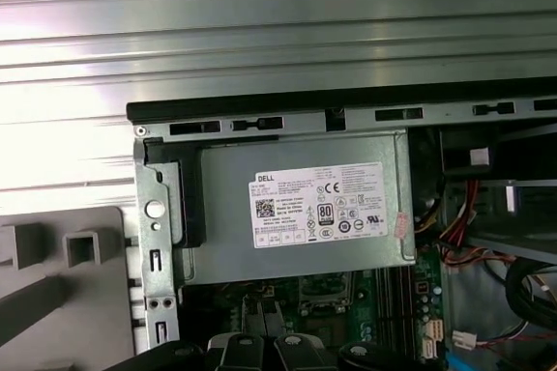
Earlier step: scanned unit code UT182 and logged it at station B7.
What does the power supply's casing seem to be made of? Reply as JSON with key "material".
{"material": "metal"}
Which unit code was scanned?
UT182
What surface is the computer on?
a ridged silver metal surface
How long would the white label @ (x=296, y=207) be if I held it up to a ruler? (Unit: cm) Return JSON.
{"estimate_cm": 7.7}
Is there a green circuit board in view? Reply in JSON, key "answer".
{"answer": "yes"}
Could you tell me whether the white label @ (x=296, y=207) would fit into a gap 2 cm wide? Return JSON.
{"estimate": false}
